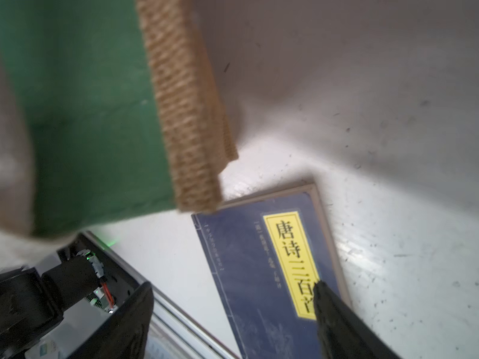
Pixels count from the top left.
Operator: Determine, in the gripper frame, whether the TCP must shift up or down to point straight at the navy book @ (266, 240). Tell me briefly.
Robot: Shift down.
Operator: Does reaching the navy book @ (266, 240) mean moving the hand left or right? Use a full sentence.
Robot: The lateral correction needed for the navy book is to the right.
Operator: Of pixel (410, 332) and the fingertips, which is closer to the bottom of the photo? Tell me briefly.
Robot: Pixel (410, 332) is closer to the bottom edge than the fingertips.
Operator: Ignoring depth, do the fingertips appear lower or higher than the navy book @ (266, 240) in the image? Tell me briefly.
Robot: In the image, the fingertips appear lower than the navy book @ (266, 240).
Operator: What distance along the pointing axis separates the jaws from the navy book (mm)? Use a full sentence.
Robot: Measured along the approach axis, the fingertips are short of the navy book by 72 mm.
